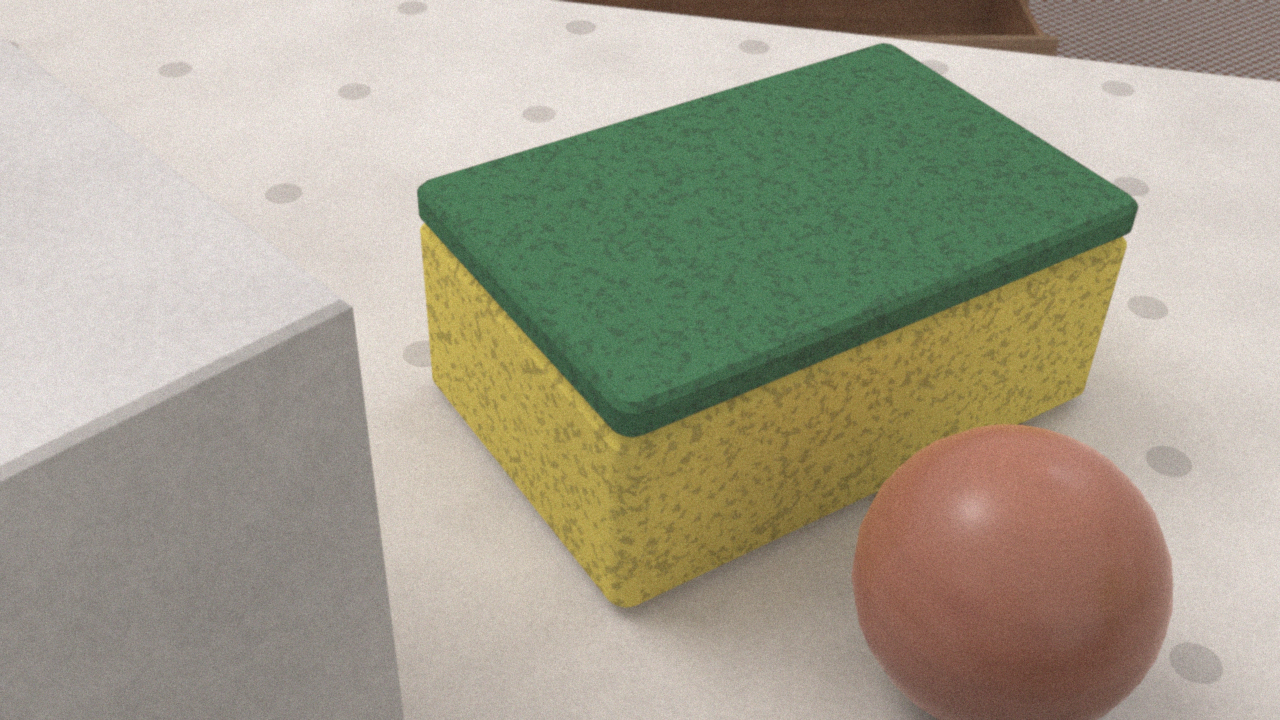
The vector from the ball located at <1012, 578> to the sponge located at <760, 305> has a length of 5 centimetres.
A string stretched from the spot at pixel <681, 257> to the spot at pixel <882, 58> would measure 7 centimetres.
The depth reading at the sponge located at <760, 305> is 20 centimetres.
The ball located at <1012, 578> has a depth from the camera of 17 centimetres.
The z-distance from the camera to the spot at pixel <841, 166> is 22 centimetres.
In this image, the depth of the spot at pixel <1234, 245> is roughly 28 centimetres.
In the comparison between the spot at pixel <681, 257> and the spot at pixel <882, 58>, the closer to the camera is the spot at pixel <681, 257>.
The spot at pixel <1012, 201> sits 22 centimetres from the camera.
